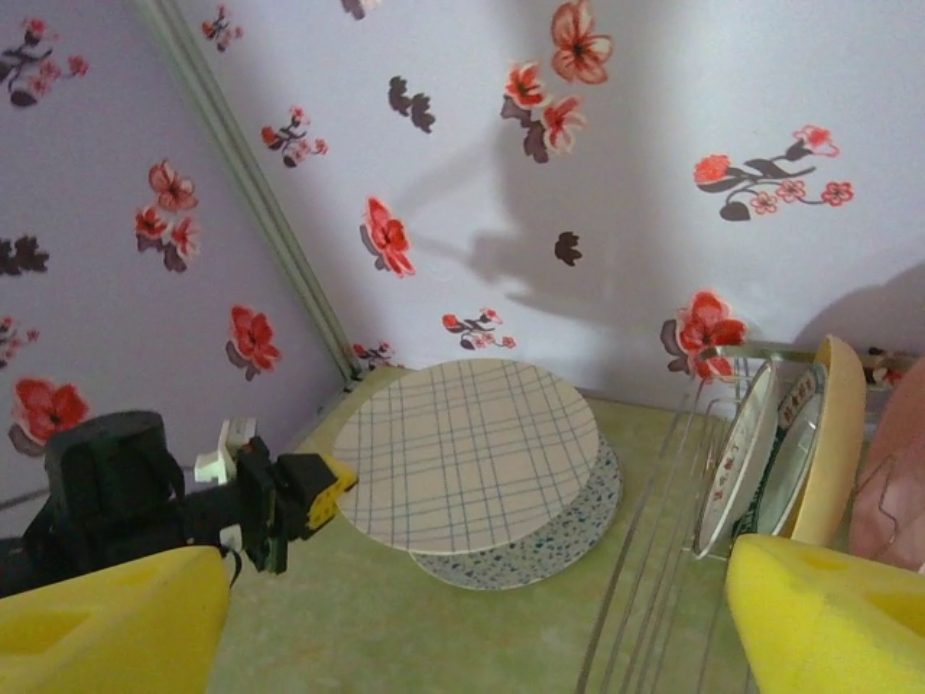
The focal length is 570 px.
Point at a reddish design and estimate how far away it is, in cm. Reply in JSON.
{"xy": [583, 51], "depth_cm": 48.7}
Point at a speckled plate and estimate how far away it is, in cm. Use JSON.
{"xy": [515, 564], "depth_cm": 55.6}
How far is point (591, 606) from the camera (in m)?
0.516
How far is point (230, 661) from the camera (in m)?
0.583
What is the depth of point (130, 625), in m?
0.070
